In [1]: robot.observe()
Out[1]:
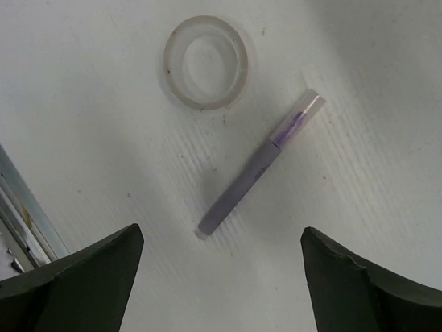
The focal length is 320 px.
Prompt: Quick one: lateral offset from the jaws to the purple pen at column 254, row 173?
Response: Looks like 1.9 centimeters to the right.

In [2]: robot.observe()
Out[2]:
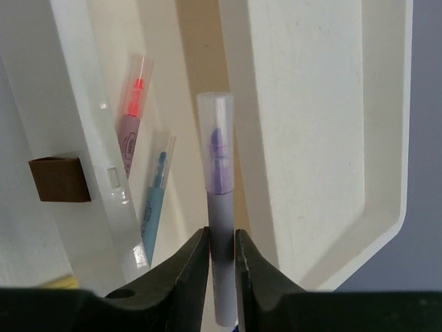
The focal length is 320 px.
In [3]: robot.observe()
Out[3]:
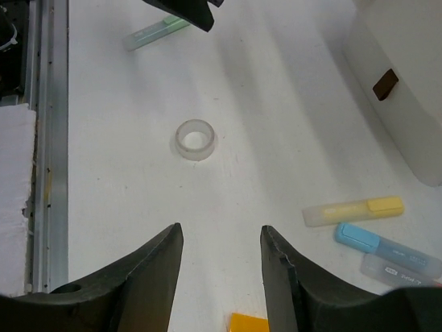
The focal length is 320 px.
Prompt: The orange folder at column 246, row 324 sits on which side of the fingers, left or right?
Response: It's right for the orange folder at column 246, row 324.

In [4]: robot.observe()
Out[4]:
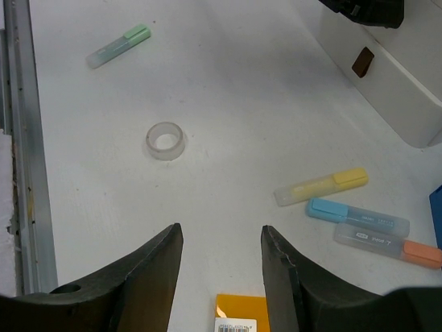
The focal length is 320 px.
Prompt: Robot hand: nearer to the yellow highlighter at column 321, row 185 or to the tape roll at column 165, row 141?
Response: That would be the yellow highlighter.

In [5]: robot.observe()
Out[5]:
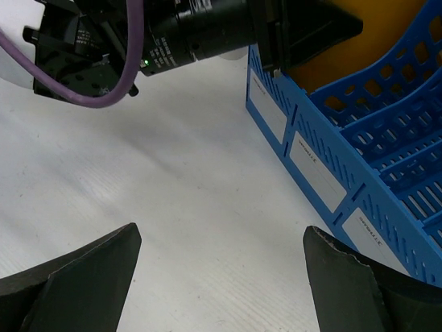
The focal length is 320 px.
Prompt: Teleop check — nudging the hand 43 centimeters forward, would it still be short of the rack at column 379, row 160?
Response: no

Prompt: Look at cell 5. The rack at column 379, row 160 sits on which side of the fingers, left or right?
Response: It's right for the rack at column 379, row 160.

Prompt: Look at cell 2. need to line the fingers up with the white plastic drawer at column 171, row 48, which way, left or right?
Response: Going by the photo, left.

